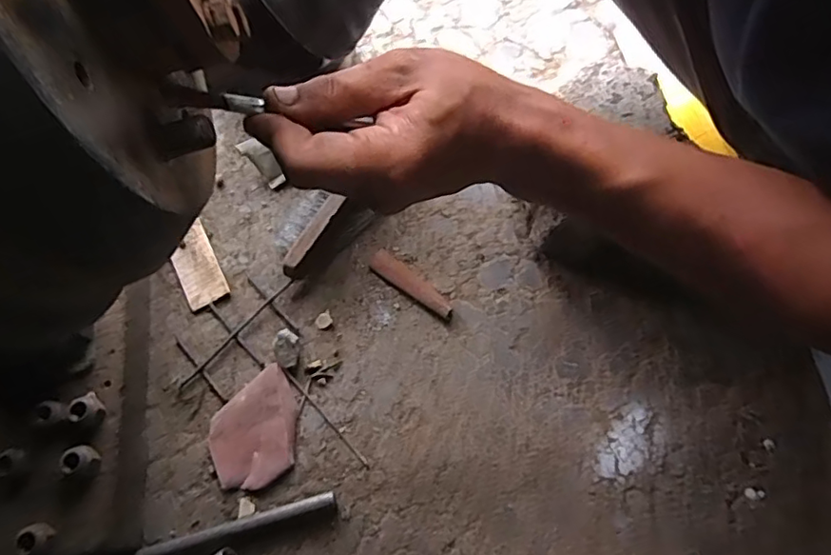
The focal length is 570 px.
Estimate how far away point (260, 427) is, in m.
0.549
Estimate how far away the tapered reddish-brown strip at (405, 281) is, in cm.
60.7
